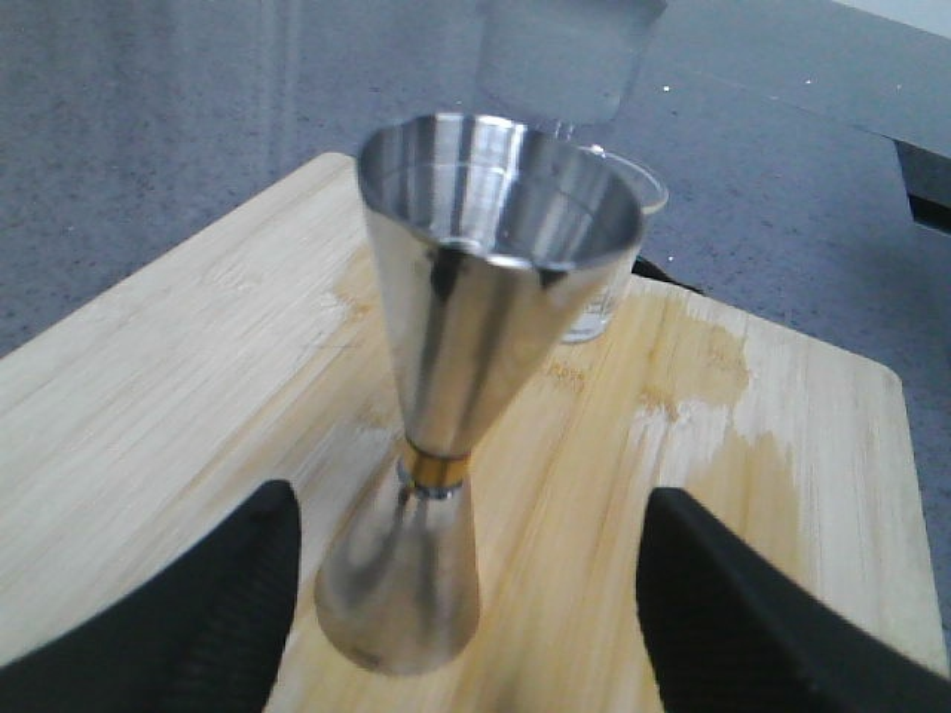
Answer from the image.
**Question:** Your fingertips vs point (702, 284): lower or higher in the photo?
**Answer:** lower

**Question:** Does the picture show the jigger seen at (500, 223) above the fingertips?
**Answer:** yes

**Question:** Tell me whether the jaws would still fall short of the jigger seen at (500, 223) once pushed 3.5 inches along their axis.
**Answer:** no

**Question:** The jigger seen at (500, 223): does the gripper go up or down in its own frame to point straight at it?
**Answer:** up

